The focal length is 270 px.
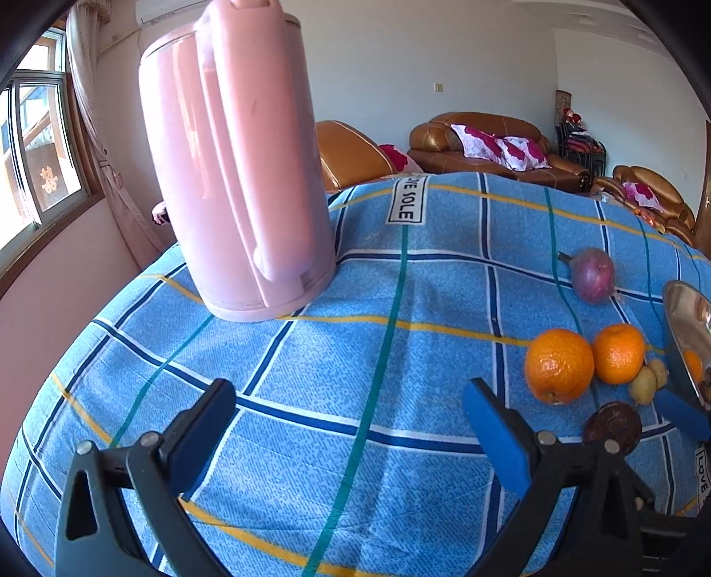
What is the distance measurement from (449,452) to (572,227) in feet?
0.85

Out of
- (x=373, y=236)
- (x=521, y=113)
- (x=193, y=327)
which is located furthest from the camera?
(x=521, y=113)

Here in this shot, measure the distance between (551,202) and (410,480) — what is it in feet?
0.96

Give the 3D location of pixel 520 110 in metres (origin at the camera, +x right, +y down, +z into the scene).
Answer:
(2.127, -2.386, 2.198)

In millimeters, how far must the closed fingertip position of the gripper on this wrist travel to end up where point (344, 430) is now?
34

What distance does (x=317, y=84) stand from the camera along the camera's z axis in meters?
1.63

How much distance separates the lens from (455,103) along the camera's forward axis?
6.651 feet

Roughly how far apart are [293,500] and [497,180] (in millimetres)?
329

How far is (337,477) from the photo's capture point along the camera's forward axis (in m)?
0.12

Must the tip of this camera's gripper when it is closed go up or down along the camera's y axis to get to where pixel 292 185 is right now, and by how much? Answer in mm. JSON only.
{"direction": "up", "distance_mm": 85}

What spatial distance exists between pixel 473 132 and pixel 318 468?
8.322ft

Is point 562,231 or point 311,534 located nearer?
point 311,534

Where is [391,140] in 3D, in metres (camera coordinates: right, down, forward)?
(0.399, -1.479, 2.118)

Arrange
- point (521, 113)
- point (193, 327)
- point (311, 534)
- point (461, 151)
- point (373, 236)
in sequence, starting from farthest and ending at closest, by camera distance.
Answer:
1. point (521, 113)
2. point (461, 151)
3. point (373, 236)
4. point (193, 327)
5. point (311, 534)

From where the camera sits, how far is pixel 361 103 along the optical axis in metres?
1.84

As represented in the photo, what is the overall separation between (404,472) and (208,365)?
5.85 inches

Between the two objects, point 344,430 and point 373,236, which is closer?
point 344,430

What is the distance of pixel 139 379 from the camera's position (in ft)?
0.52

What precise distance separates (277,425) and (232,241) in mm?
118

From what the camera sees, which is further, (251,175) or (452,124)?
(452,124)

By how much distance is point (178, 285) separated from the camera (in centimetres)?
23.7

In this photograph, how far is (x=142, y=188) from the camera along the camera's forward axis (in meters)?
1.50

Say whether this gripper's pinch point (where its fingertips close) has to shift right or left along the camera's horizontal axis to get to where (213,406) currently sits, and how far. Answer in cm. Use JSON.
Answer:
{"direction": "left", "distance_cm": 4.8}

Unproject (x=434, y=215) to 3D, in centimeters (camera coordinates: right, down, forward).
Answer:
(8.2, -8.3, 23.7)

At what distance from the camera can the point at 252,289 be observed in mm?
192

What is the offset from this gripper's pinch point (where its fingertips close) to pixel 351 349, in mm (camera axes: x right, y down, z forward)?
(3, -5, 44)

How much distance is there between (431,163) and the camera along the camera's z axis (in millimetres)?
1934
